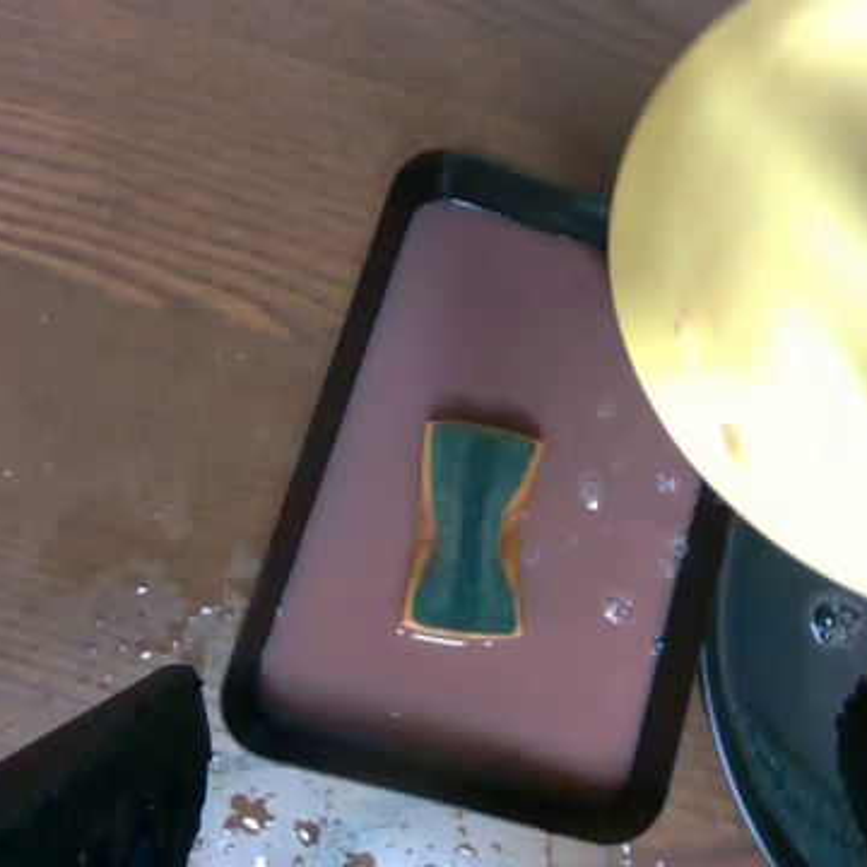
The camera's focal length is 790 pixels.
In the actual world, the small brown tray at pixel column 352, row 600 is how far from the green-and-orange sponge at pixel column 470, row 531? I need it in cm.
approximately 6.2 centimeters
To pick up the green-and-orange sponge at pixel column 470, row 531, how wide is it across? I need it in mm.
approximately 43 millimeters
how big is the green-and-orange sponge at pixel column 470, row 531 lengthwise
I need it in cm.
approximately 9.3 centimeters
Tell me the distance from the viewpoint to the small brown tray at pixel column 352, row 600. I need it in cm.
approximately 35.0 centimeters
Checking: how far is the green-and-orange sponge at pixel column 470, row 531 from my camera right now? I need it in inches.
approximately 13.5 inches
